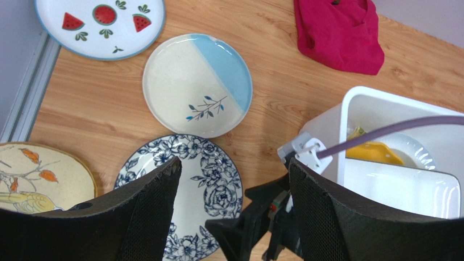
From the camera's view, relative to the strawberry-print plate @ x=100, y=24, the cream-and-blue sprig plate @ x=197, y=84 is on the right.
The horizontal direction the cream-and-blue sprig plate @ x=197, y=84 must move in the image to reach the cream bird plate @ x=38, y=174 is left.
The vertical direction in the picture that takes the cream-and-blue sprig plate @ x=197, y=84 to the strawberry-print plate @ x=100, y=24 is up.
In image terms, the vertical direction the cream bird plate @ x=38, y=174 must move to reach the cream-and-blue sprig plate @ x=197, y=84 is up.
